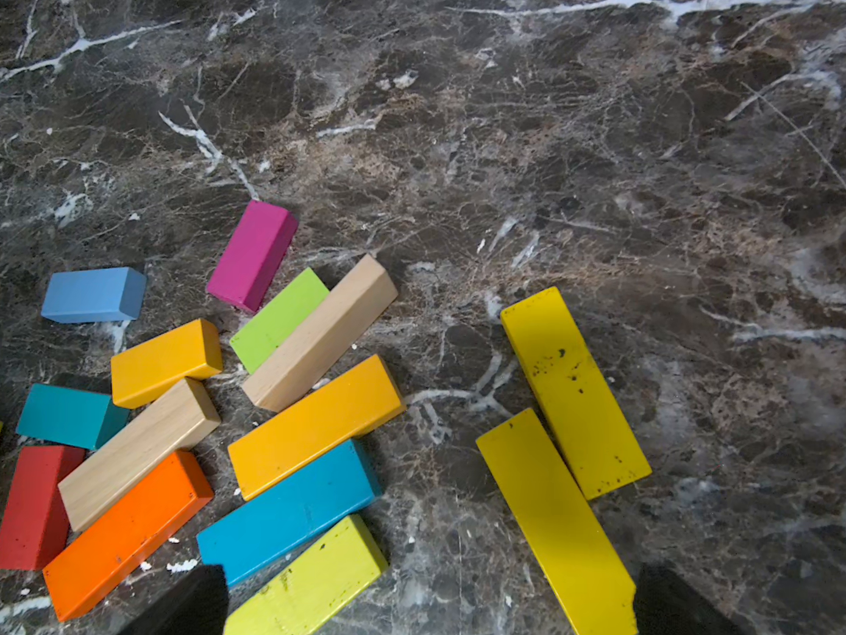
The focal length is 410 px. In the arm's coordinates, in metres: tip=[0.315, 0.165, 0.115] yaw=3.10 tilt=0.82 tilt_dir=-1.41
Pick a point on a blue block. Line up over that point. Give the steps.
Blue block: at (333, 487)
Where the gripper would land: (477, 544)
Gap right in the picture ≈ -0.067 m
Gap up in the picture ≈ 0.022 m
Picture right, in the arm's axes = (cos(yaw), sin(yaw)) = (cos(3.10), sin(3.10)) = (-0.999, 0.042)
Picture up, in the arm's axes = (-sin(yaw), cos(yaw)) = (-0.042, -0.999)
Move = gap right × picture right + gap up × picture up = -0.067 × (-0.999, 0.042) + 0.022 × (-0.042, -0.999) = (0.066, -0.025) m
Goal = tip + move = (0.315, 0.165) + (0.066, -0.025) = (0.381, 0.140) m
Distance to move = √(0.066² + (-0.025)²) = 0.071 m
Lined up already (within 0.02 m)? 0.071 ≥ 0.02, so no
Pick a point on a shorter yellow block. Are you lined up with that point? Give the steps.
Shorter yellow block: at (342, 563)
Where the gripper would land: (477, 544)
Gap right in the picture ≈ -0.060 m
Gap up in the picture ≈ -0.008 m
Picture right, in the arm's axes = (cos(yaw), sin(yaw)) = (cos(3.10), sin(3.10)) = (-0.999, 0.042)
Picture up, in the arm's axes = (-sin(yaw), cos(yaw)) = (-0.042, -0.999)
Move = gap right × picture right + gap up × picture up = -0.060 × (-0.999, 0.042) + (-0.008) × (-0.042, -0.999) = (0.060, 0.005) m
Goal = tip + move = (0.315, 0.165) + (0.060, 0.005) = (0.375, 0.170) m
Distance to move = √(0.060² + 0.005²) = 0.060 m
Lined up (within 0.02 m)? 0.060 ≥ 0.02, so no
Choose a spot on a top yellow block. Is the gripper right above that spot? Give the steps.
Top yellow block: at (606, 459)
Where the gripper would land: (477, 544)
Gap right in the picture ≈ 0.059 m
Gap up in the picture ≈ 0.033 m
Picture right, in the arm's axes = (cos(yaw), sin(yaw)) = (cos(3.10), sin(3.10)) = (-0.999, 0.042)
Picture up, in the arm's axes = (-sin(yaw), cos(yaw)) = (-0.042, -0.999)
Move = gap right × picture right + gap up × picture up = 0.059 × (-0.999, 0.042) + 0.033 × (-0.042, -0.999) = (-0.060, -0.030) m
Goal = tip + move = (0.315, 0.165) + (-0.060, -0.030) = (0.255, 0.135) m
Distance to move = √((-0.060)² + (-0.030)²) = 0.067 m
Lined up (within 0.02 m)? 0.067 ≥ 0.02, so no
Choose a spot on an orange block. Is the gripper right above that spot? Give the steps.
Orange block: at (167, 498)
Where the gripper would land: (477, 544)
Gap right in the picture ≈ -0.159 m
Gap up in the picture ≈ 0.017 m
Picture right, in the arm's axes = (cos(yaw), sin(yaw)) = (cos(3.10), sin(3.10)) = (-0.999, 0.042)
Picture up, in the arm's axes = (-sin(yaw), cos(yaw)) = (-0.042, -0.999)
Move = gap right × picture right + gap up × picture up = -0.159 × (-0.999, 0.042) + 0.017 × (-0.042, -0.999) = (0.158, -0.024) m
Goal = tip + move = (0.315, 0.165) + (0.158, -0.024) = (0.473, 0.141) m
Distance to move = √(0.158² + (-0.024)²) = 0.160 m
Lined up (within 0.02 m)? 0.160 ≥ 0.02, so no
